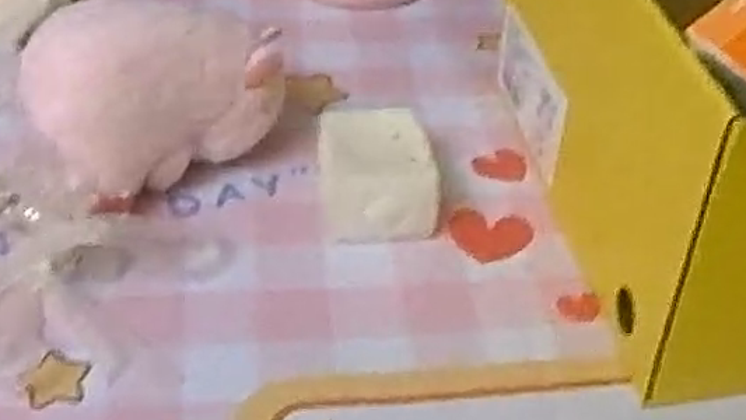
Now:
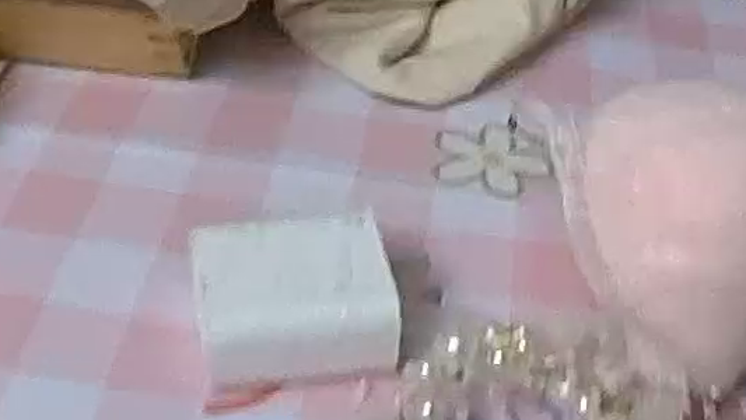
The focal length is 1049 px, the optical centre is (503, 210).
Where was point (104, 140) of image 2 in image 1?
out of view
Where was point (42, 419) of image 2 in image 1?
out of view
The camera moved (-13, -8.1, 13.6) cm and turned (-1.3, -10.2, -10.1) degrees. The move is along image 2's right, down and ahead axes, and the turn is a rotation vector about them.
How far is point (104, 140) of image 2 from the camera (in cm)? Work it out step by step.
Match in image 1: out of view, so can't triangulate
Depth by eye ≈ 33.3 cm
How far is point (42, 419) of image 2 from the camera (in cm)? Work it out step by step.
Match in image 1: out of view, so can't triangulate
Depth by eye ≈ 24.8 cm
